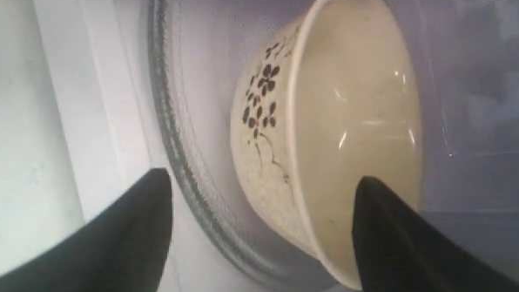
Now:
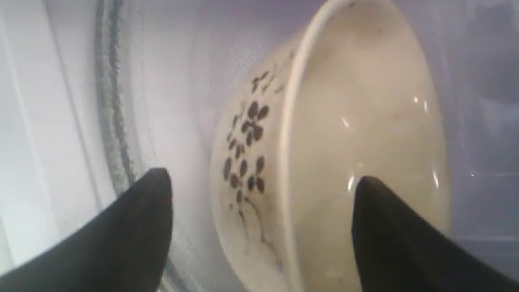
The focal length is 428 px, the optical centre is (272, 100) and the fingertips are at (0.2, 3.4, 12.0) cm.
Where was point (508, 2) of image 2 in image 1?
[493, 5]
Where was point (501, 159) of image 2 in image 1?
[479, 142]
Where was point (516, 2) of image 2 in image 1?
[502, 5]
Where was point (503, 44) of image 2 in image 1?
[487, 42]
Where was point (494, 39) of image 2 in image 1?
[478, 37]
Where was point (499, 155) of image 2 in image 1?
[478, 139]
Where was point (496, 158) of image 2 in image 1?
[475, 141]
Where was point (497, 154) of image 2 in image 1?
[476, 138]
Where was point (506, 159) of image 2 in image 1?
[484, 142]
